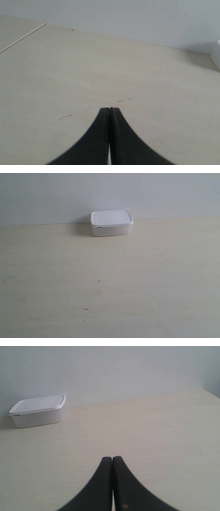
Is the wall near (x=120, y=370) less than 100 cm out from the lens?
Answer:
yes
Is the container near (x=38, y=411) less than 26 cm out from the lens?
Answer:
no
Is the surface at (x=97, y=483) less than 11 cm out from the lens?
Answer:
yes
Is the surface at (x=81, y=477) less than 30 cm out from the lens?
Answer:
no
